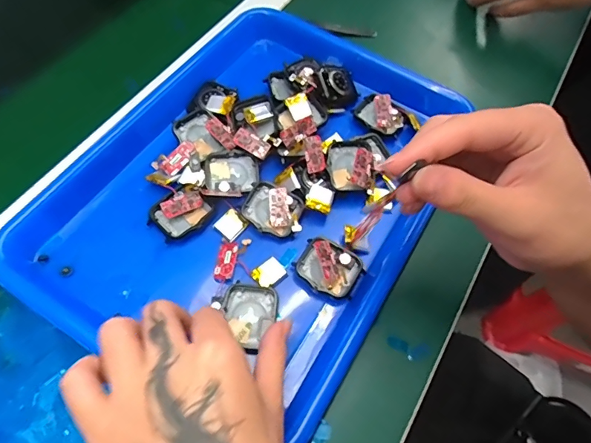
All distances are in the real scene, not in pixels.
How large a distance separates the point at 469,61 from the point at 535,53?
0.236 feet

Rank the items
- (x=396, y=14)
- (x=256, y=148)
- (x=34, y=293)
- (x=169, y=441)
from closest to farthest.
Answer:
(x=169, y=441) < (x=34, y=293) < (x=256, y=148) < (x=396, y=14)

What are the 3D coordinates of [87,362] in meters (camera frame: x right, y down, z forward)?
(-0.104, 0.071, 0.230)

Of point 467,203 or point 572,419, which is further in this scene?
point 572,419

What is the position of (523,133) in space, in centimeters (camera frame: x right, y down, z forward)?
(11.3, -4.3, 21.4)

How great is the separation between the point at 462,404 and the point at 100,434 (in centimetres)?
37.9

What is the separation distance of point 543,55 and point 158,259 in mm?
455

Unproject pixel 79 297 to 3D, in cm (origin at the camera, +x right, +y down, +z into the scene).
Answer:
(-15.1, 5.2, 31.8)

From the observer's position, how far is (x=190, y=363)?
0.721ft

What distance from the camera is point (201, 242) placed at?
336mm

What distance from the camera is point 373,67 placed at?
0.406m

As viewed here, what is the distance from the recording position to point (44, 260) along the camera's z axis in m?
0.329

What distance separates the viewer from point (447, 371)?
0.477 meters

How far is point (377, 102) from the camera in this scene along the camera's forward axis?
1.291ft

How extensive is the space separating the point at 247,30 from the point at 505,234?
319 mm

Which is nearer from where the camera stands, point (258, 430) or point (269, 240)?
point (258, 430)

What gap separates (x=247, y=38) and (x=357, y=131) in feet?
0.483

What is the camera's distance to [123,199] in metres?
0.355

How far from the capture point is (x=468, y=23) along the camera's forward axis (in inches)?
19.49

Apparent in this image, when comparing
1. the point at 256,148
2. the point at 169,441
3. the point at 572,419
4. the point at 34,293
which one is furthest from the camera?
the point at 572,419

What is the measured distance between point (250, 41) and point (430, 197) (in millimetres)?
297

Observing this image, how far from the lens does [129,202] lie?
0.354 meters

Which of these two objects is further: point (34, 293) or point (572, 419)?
point (572, 419)
